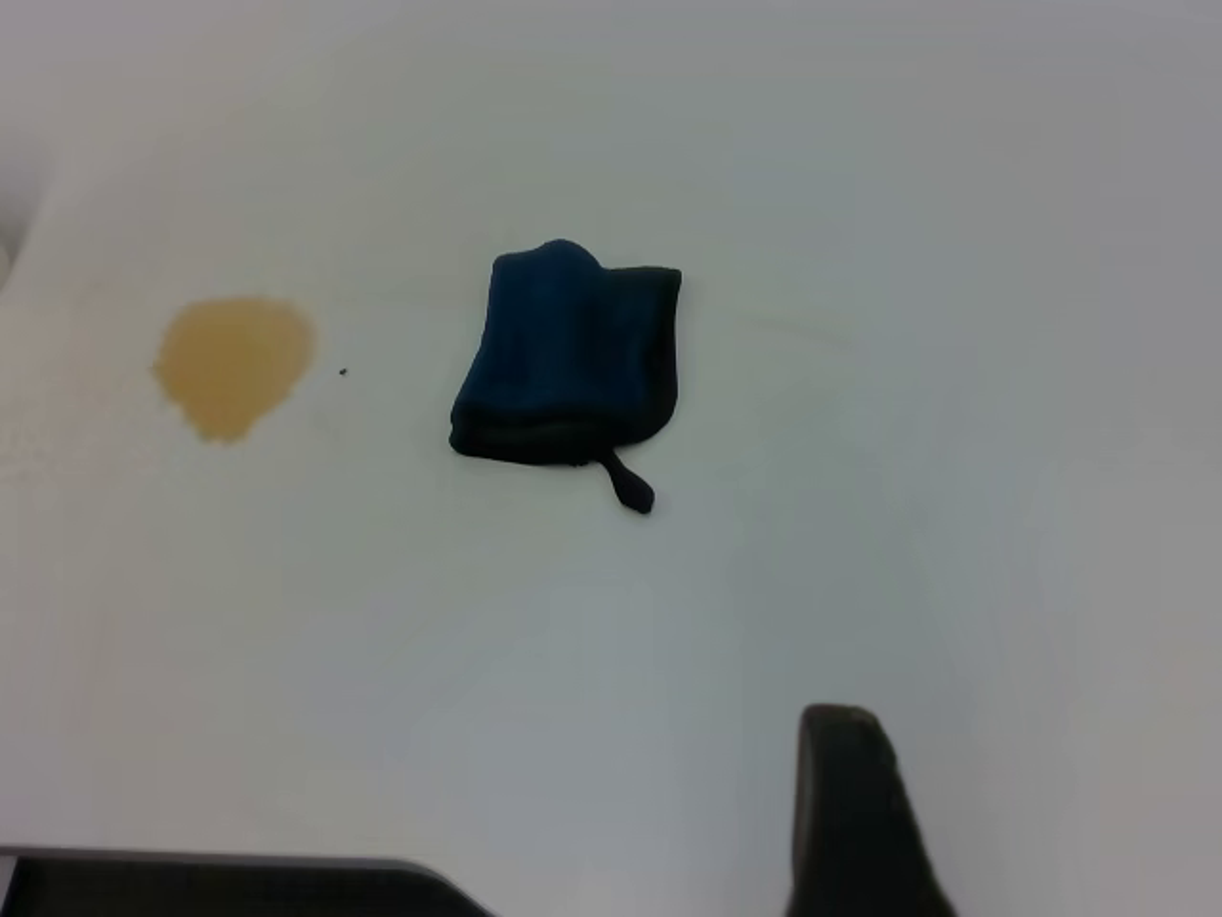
the rag depth value:
56.6 centimeters.
the stain at pixel (233,365) distance from the rag at pixel (568,360):
17.8 centimeters.
grip width for the stain:
8.0 centimeters.
